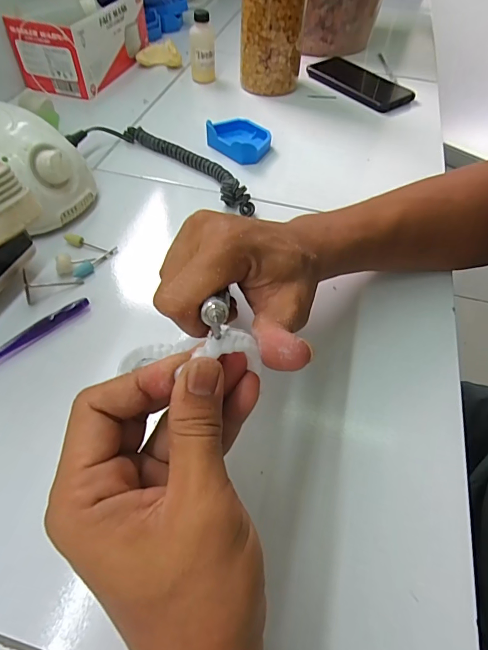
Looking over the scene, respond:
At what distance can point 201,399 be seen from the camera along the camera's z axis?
0.575ft

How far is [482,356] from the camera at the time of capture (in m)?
1.547

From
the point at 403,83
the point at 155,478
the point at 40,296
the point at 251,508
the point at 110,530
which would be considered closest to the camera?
the point at 110,530

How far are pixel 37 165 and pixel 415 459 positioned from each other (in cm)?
39.6

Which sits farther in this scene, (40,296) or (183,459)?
(40,296)

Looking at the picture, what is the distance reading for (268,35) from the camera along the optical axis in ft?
1.744

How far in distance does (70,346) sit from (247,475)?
0.177m

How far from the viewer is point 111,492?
0.161 metres

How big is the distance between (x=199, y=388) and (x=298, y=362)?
49mm

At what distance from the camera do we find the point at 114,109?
0.570 m

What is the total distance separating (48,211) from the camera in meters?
0.377

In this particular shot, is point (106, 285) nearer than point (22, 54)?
Yes

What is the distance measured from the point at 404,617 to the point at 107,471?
0.181 meters

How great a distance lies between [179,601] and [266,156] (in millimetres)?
464

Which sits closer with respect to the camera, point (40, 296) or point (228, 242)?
point (228, 242)

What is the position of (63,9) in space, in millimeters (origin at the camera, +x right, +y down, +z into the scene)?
(-245, -427, 540)

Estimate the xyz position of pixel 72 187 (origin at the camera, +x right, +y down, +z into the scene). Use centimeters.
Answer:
(-16.7, -13.5, 39.0)

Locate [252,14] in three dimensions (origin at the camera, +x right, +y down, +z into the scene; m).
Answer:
(0.011, -0.407, 0.522)

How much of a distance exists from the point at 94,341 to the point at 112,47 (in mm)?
494

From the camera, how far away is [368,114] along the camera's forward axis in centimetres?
57.8

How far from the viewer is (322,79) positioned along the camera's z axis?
626 millimetres

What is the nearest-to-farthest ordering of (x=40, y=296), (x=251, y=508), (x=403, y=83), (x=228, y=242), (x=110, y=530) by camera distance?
(x=110, y=530)
(x=228, y=242)
(x=251, y=508)
(x=40, y=296)
(x=403, y=83)

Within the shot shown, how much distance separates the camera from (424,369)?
325 millimetres
